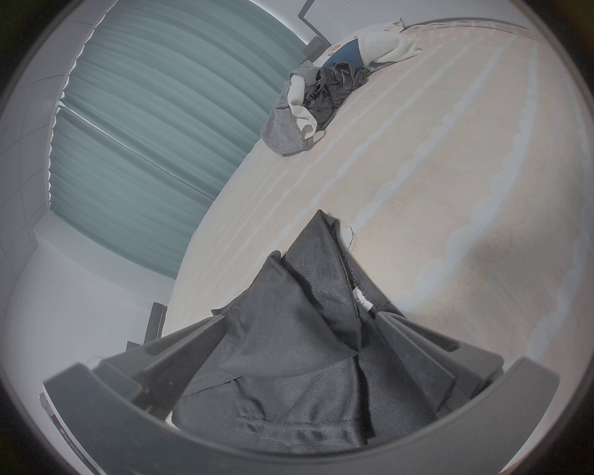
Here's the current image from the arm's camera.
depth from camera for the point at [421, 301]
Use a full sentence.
The point at [421, 301] has a depth from the camera of 7.8 cm.
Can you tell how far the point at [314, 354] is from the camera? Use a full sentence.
The depth of the point at [314, 354] is 9.0 cm.
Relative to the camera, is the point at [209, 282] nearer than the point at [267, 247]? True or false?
False
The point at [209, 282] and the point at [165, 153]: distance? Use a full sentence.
The point at [209, 282] and the point at [165, 153] sit about 154.5 cm from each other.
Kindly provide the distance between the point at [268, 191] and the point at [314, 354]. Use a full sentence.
The point at [314, 354] lies at a distance from the point at [268, 191] of about 31.0 cm.
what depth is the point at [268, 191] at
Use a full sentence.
From where the picture was taken, the point at [268, 191] is about 33.5 cm away.
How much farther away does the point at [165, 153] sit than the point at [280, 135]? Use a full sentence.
Seen from the camera, the point at [165, 153] lies further off than the point at [280, 135] by about 80.3 cm.
